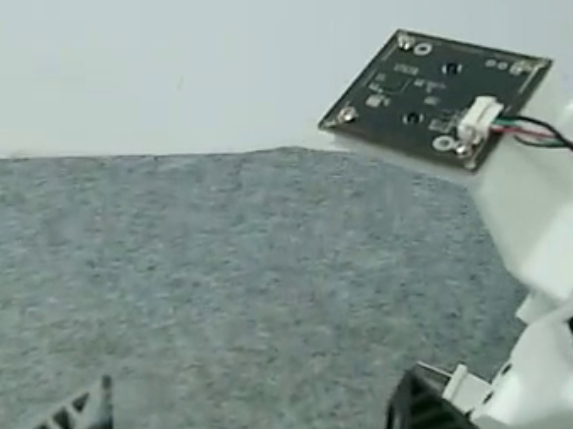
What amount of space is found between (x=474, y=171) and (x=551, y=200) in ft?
0.093

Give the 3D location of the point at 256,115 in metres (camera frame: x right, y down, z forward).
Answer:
(-0.020, -0.064, 0.500)

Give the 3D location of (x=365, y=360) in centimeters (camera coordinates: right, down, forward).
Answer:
(3.5, 6.5, 34.4)

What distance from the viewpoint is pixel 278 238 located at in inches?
16.82

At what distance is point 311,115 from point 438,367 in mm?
211

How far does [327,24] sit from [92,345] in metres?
0.235

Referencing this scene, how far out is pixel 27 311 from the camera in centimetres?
38.6

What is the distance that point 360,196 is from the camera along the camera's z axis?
458 mm

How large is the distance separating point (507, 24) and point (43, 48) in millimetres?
283

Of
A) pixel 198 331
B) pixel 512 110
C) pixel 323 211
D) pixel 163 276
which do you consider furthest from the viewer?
pixel 323 211

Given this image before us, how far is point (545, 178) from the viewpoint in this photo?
0.627ft

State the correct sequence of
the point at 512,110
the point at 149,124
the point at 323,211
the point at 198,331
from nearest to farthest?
the point at 512,110
the point at 198,331
the point at 323,211
the point at 149,124

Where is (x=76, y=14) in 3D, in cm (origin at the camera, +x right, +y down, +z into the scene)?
(-13.2, -12.6, 47.8)

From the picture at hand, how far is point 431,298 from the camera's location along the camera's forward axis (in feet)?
1.237

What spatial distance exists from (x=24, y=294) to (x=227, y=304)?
0.113 meters

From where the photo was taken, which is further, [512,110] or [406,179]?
[406,179]

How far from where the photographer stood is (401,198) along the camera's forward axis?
453 mm

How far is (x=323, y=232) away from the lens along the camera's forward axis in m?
0.430

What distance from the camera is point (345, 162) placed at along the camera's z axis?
19.36 inches

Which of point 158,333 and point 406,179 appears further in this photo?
point 406,179

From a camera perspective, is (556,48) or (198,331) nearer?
(198,331)

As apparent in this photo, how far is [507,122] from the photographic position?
18.1 cm

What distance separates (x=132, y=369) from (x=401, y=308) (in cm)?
13.1
